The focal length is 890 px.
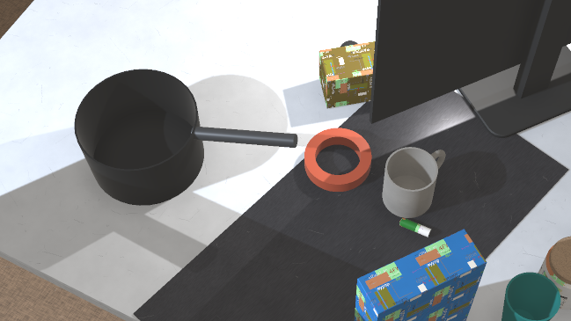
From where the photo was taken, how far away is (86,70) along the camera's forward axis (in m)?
1.64

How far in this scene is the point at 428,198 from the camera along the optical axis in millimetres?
1420

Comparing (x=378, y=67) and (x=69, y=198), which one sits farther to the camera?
(x=69, y=198)

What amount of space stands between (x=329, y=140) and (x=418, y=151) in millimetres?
167

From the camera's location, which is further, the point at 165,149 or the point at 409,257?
the point at 165,149

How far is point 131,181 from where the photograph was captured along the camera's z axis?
4.641ft

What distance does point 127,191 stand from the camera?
1446 millimetres

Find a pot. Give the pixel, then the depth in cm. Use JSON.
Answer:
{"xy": [149, 134], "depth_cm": 155.5}

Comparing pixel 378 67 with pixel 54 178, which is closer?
pixel 378 67

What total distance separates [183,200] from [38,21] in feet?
1.65

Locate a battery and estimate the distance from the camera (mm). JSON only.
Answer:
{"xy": [414, 227], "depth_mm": 1426}

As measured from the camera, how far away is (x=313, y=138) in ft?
4.96

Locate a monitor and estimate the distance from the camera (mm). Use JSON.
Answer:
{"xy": [501, 29], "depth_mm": 1400}

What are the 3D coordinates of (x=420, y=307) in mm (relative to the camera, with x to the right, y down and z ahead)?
(181, 196, 1190)

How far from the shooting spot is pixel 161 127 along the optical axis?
1562mm

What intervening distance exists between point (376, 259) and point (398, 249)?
4.0 centimetres

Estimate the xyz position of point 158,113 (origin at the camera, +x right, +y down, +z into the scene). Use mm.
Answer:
(-224, -84, 1579)

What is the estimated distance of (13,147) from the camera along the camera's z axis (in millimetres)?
1557

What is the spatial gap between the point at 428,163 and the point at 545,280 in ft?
0.87

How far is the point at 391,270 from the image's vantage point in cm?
116.4

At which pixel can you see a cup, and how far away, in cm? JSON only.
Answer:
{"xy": [530, 304], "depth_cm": 133.8}
